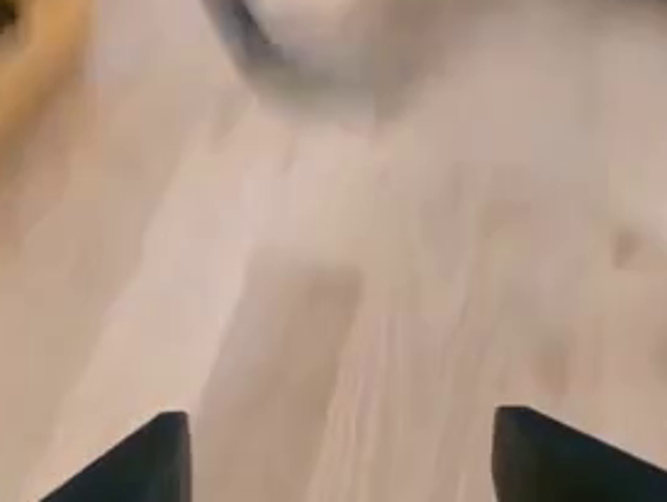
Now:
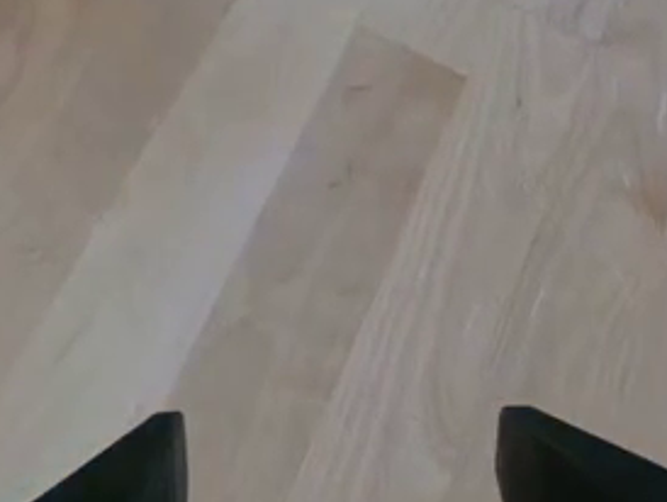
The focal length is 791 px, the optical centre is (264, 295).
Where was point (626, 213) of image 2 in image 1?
[529, 381]
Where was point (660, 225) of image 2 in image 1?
[562, 387]
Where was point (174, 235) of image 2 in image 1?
hidden
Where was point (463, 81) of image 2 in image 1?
[361, 281]
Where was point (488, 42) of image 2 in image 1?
[378, 243]
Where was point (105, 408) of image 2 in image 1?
out of view
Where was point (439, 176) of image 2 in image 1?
[350, 373]
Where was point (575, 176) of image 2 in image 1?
[476, 354]
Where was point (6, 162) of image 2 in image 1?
out of view
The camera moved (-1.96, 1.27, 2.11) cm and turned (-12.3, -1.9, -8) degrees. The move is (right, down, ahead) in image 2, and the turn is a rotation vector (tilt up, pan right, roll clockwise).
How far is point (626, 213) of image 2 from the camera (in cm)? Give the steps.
Same point in image 1: (529, 381)
Lens distortion: small
Corrected for the turn = (529, 381) rotated by (12.3, 1.9, 8) degrees = (554, 249)
Parallax in x = 554 − 626 = -72 px
Pixels from centre = 554 − 264 = 290 px
Depth = (focal length × move right − pixels from centre × move ahead) / parallax = (791 × (-1.96) − 290 × 2.11) / (-72) = (-1550.36 − 611.9) / (-72) = -2162.26 / (-72) = 30.0 cm
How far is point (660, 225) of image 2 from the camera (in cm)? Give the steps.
Same point in image 1: (562, 387)
Lens distortion: small
Corrected for the turn = (562, 387) rotated by (12.3, 1.9, 8) degrees = (586, 260)
Parallax in x = 586 − 660 = -74 px
Pixels from centre = 586 − 264 = 322 px
Depth = (focal length × move right − pixels from centre × move ahead) / parallax = (791 × (-1.96) − 322 × 2.11) / (-74) = (-1550.36 − 679.42) / (-74) = -2229.78 / (-74) = 30.1 cm
